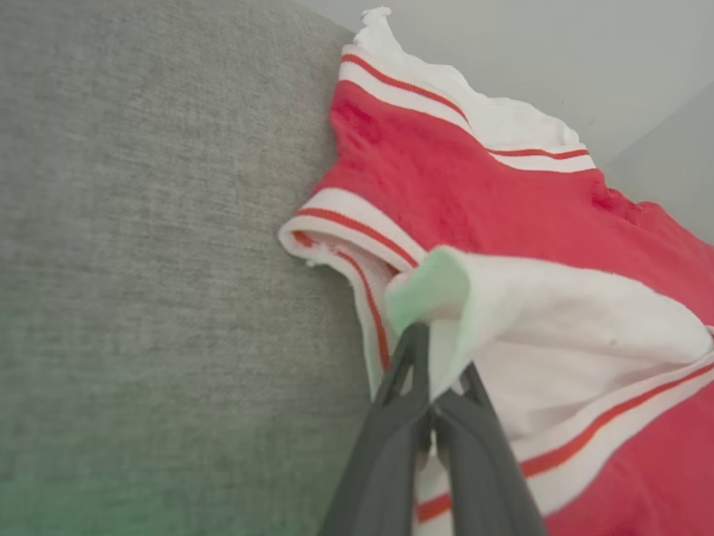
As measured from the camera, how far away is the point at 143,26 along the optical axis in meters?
0.151

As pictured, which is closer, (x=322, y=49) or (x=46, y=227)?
(x=46, y=227)

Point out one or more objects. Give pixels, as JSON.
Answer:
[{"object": "sleeve", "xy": [547, 330]}]

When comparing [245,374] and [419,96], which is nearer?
[245,374]

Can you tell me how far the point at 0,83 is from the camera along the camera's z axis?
0.119 meters

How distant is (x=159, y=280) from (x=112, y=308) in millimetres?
11

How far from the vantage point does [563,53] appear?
40.4 cm

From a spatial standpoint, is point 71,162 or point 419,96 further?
point 419,96

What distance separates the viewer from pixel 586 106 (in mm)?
463

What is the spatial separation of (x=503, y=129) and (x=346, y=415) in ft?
0.558

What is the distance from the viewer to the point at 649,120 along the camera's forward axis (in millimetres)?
489

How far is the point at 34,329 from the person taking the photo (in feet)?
0.308

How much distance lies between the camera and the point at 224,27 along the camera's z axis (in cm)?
16.9

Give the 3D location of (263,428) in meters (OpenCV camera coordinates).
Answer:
(-0.020, 0.035, 0.101)

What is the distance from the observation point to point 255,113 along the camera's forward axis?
15.1cm

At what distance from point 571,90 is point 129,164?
46.0cm

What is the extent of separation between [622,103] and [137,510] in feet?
1.837

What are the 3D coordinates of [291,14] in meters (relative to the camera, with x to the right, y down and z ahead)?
(-0.028, -0.109, 0.196)
